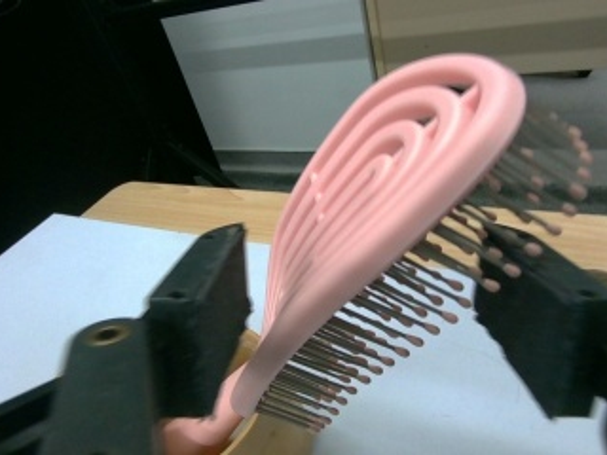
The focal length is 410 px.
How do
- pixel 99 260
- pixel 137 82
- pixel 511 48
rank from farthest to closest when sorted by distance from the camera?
pixel 137 82
pixel 511 48
pixel 99 260

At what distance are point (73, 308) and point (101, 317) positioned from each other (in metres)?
0.040

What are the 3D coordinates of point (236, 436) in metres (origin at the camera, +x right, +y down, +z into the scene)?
(-0.025, 0.080, 0.158)

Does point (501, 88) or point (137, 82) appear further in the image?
point (137, 82)

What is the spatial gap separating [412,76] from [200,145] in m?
1.585

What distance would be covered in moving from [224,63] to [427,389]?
1.423 m

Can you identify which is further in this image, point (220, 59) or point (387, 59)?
point (220, 59)

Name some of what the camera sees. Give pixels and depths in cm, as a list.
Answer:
- brush [382,236]: 7.3 cm

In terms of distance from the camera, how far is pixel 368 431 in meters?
0.214

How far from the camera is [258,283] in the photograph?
0.321 metres

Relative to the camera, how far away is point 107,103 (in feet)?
4.752

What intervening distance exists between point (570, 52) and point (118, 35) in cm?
128.3

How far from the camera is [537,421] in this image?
0.195m

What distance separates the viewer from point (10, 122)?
1236mm

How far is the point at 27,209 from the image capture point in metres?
1.332

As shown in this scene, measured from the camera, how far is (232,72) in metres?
1.449

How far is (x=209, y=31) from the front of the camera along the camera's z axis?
1379 millimetres

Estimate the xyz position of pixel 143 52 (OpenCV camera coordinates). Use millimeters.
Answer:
(-500, -551, 1318)
